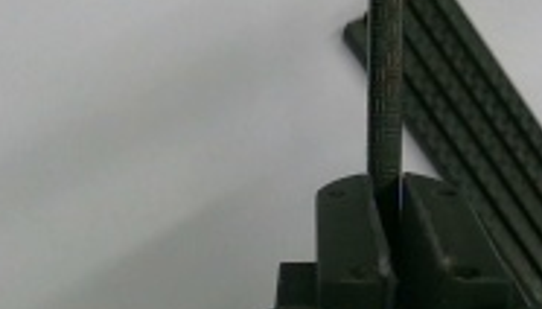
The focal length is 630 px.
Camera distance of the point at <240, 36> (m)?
0.174 meters.
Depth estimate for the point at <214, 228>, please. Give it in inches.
6.4 inches.
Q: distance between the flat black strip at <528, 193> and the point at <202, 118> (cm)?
8.8 centimeters.
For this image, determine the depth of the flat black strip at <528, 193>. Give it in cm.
16.1 centimeters.
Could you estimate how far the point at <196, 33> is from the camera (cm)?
17.5 centimeters.
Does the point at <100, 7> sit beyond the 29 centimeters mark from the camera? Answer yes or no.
No.
